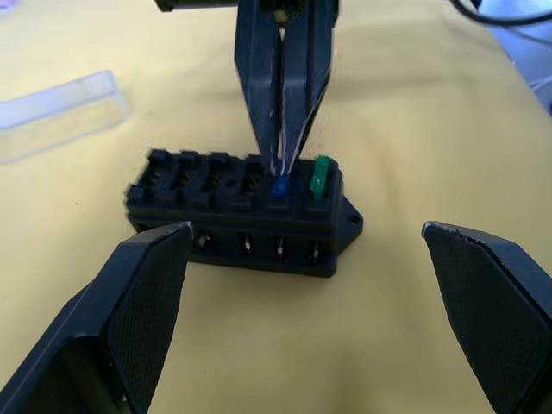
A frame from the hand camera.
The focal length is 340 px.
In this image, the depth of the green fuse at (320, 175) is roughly 12.9cm.
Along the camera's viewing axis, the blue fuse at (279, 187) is 13.2cm out.
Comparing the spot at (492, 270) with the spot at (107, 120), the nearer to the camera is the spot at (492, 270).
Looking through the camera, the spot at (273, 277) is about 14.3cm away.
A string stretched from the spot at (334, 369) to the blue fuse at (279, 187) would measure 6.8cm.
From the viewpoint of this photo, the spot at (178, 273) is 8.9cm away.
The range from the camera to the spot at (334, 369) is 11.5cm.
